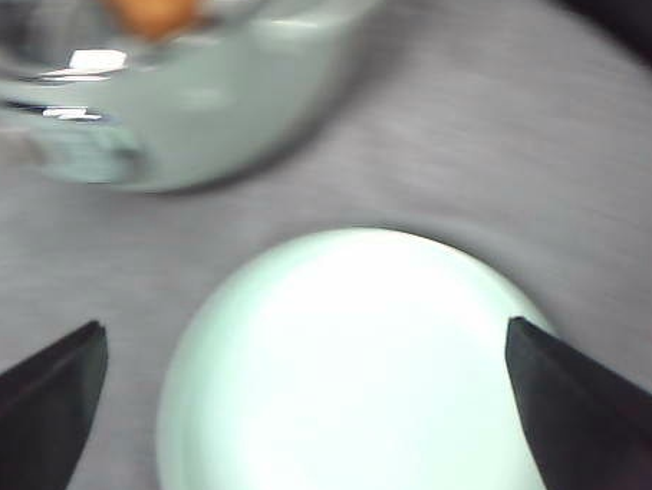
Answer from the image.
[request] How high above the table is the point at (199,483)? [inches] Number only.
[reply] 0.6
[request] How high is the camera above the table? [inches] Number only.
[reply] 14.3
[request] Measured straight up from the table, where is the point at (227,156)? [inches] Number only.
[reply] 1.6
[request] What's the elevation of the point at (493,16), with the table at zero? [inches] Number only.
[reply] 0.0
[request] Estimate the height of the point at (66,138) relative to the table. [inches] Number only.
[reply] 3.8
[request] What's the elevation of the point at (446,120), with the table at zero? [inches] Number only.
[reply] 0.0
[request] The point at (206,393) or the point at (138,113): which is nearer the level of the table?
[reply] point at (206,393)
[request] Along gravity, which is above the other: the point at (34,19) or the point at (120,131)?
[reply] point at (120,131)
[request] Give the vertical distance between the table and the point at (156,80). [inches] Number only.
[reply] 4.7
